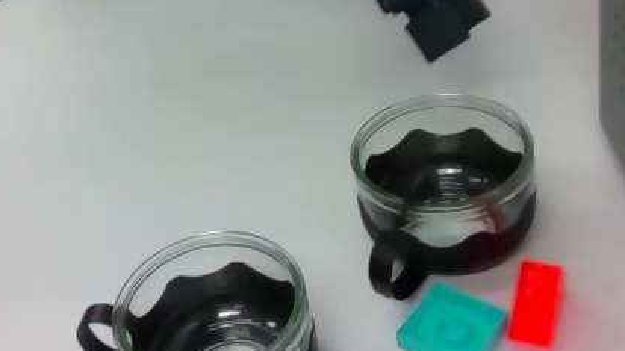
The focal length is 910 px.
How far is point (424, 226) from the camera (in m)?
0.368
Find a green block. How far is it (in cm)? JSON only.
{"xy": [453, 330], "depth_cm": 35.5}
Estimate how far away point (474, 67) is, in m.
0.503
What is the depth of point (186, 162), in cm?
49.2
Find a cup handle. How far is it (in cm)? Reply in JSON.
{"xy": [392, 250], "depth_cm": 37.1}
